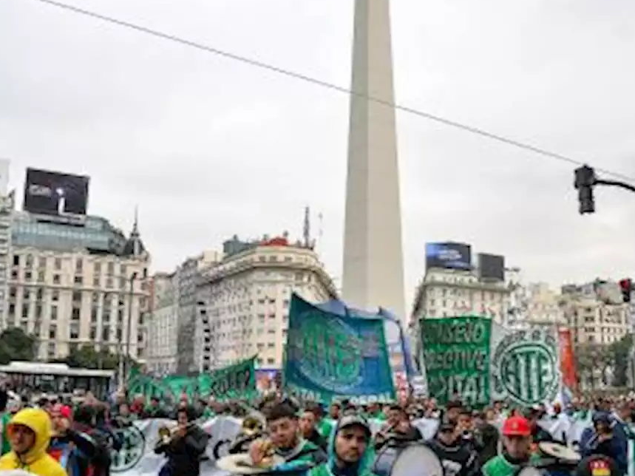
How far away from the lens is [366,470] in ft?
12.8

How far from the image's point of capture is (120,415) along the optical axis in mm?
17033

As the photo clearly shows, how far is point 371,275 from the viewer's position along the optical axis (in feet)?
106

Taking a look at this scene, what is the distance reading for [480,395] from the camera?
54.4 ft

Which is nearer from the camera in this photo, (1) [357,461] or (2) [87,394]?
(1) [357,461]

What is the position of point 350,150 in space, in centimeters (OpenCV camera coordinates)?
(127, -333, 3345)

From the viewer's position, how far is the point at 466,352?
16927mm

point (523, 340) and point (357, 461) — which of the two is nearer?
point (357, 461)

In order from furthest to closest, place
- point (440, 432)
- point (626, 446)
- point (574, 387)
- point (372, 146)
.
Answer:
point (372, 146) → point (574, 387) → point (626, 446) → point (440, 432)

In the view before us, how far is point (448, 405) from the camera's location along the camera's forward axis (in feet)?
25.9

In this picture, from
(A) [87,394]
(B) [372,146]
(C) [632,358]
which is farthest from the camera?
(C) [632,358]

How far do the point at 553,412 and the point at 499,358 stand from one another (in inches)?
85.5

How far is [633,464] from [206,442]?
9237 mm

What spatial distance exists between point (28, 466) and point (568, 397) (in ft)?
62.3

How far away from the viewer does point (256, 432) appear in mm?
5394

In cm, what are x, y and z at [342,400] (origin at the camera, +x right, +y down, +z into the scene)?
(49, 313, 1704)

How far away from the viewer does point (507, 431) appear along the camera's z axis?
4709 mm

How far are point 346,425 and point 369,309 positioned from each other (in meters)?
28.2

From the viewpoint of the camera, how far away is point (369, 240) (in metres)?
32.4

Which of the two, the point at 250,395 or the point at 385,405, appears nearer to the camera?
the point at 385,405

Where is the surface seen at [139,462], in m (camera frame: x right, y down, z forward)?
(-3.26, 4.11, 16.39)

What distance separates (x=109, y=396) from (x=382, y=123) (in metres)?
13.9

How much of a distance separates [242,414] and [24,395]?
14155 mm
